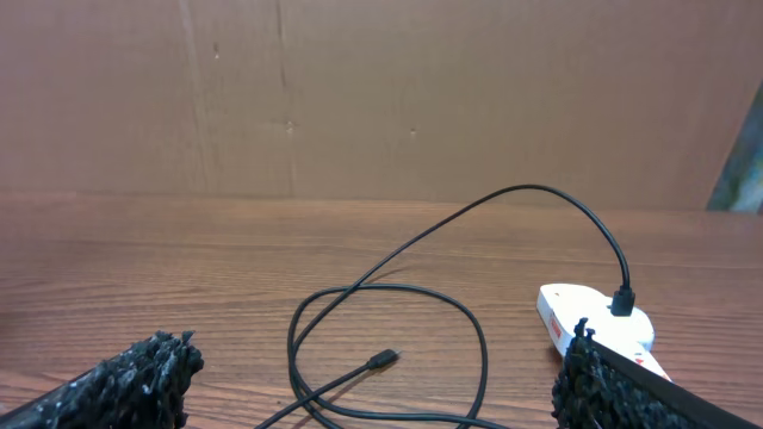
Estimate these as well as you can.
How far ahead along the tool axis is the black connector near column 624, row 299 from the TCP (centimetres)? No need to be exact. 17 centimetres
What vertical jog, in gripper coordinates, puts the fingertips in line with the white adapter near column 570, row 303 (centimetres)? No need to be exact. down: 14 centimetres
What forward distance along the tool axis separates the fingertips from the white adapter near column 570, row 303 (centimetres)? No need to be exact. 21 centimetres
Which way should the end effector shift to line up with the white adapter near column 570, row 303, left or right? right
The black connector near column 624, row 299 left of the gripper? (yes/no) no
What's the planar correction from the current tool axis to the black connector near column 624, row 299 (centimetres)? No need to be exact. right: 18 centimetres, then down: 11 centimetres
